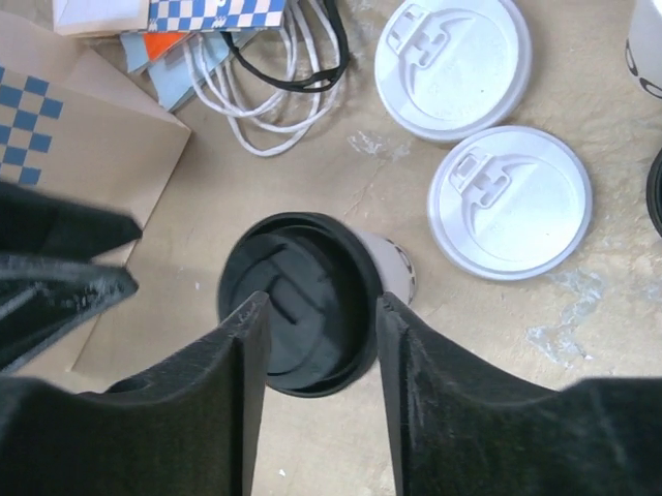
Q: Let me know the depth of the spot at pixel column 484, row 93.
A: Its depth is about 25.3cm.
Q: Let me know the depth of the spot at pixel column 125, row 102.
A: Its depth is about 32.3cm.
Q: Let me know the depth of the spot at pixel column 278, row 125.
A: Its depth is about 33.5cm.
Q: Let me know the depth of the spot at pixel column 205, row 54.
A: Its depth is about 34.7cm.
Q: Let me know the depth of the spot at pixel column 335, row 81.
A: Its depth is about 28.8cm.
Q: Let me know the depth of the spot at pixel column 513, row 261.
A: Its depth is about 25.1cm.
